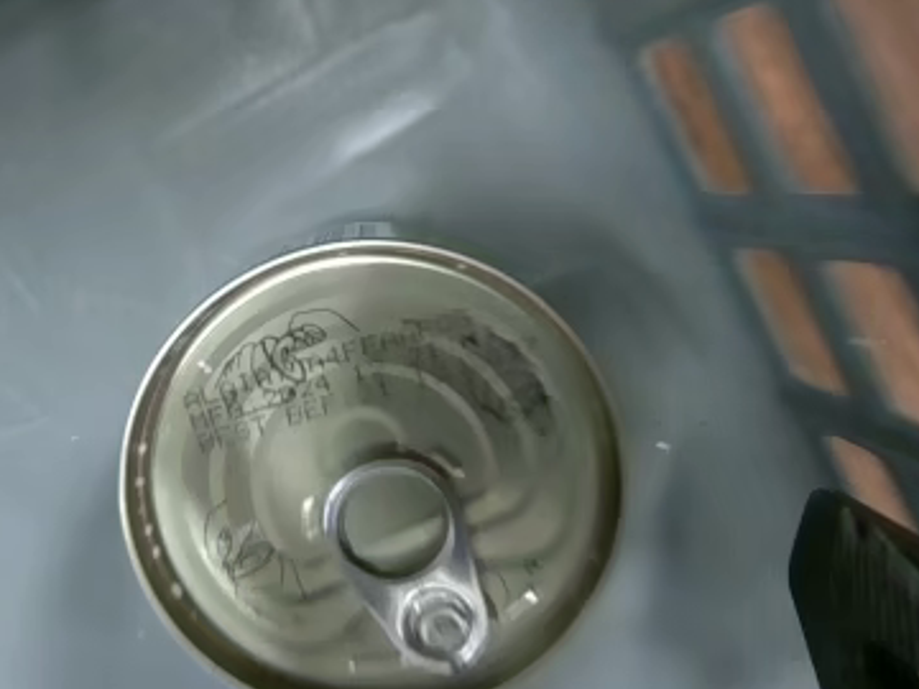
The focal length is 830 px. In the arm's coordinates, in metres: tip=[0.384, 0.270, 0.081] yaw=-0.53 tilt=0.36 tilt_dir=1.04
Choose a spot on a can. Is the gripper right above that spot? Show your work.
Can: at (371, 486)
Spot straight below the gripper: (374, 459)
Gap right in the picture ≈ 0.000 m
Gap up in the picture ≈ -0.004 m
Picture right, in the arm's axes = (cos(yaw), sin(yaw)) = (cos(-0.53), sin(-0.53)) = (0.863, -0.506)
Picture up, in the arm's axes = (-sin(yaw), cos(yaw)) = (0.506, 0.863)
Move = gap right × picture right + gap up × picture up = 0.000 × (0.863, -0.506) + (-0.004) × (0.506, 0.863) = (-0.002, -0.003) m
New position = tip + move = (0.384, 0.270) + (-0.002, -0.003) = (0.382, 0.267) m
Distance to move = √((-0.002)² + (-0.003)²) = 0.004 m
Lined up (within 0.02 m)? 0.004 < 0.02, so yes
